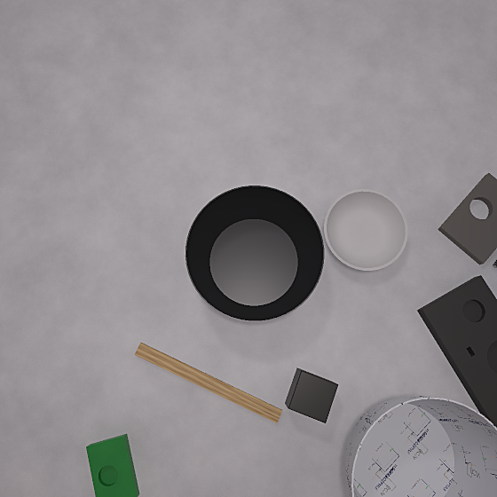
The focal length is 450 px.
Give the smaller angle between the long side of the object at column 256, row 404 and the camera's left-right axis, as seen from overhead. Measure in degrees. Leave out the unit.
25

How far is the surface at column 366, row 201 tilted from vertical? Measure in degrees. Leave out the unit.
43

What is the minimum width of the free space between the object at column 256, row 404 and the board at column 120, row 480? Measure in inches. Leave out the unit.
3

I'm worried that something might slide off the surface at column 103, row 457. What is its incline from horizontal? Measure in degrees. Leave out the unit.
0

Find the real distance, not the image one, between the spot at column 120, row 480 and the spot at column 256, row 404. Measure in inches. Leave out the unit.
6

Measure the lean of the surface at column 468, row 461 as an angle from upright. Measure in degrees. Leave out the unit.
13

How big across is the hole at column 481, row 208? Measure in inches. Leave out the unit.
1

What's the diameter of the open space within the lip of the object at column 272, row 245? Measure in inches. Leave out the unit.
6

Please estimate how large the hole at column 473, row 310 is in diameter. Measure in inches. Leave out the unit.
1

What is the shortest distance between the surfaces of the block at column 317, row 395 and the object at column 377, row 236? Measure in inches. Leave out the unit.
5

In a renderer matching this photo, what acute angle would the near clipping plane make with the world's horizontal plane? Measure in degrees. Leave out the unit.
11

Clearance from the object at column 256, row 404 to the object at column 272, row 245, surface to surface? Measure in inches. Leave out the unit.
3

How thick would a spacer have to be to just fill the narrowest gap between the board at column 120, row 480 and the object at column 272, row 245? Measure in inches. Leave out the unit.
7

